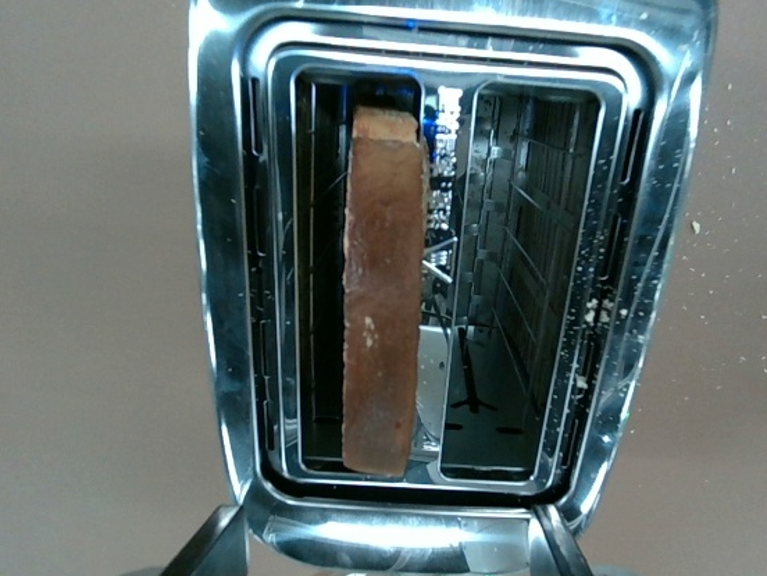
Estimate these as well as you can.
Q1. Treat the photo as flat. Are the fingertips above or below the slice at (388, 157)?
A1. Below

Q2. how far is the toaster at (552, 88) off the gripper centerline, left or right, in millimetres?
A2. 48 millimetres to the right

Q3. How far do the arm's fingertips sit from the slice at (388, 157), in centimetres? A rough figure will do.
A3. About 11 centimetres

